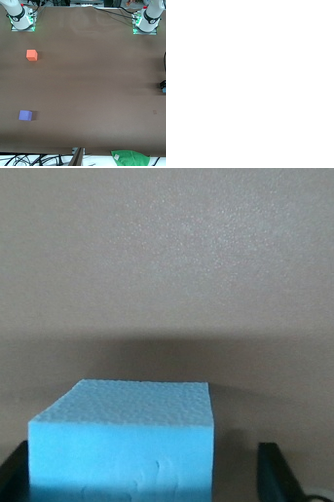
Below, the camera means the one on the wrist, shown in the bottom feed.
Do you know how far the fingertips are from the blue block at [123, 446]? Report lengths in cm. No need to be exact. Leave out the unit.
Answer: 6
